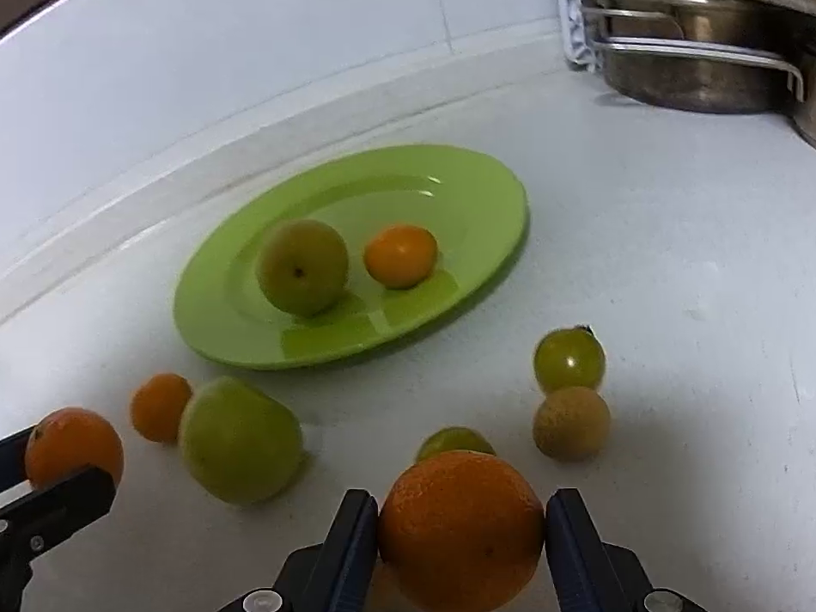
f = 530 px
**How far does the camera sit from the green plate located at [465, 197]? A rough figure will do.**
Roughly 12 in.

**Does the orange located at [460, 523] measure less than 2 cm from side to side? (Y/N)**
N

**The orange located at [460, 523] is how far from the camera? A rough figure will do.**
It's roughly 4 in from the lens.

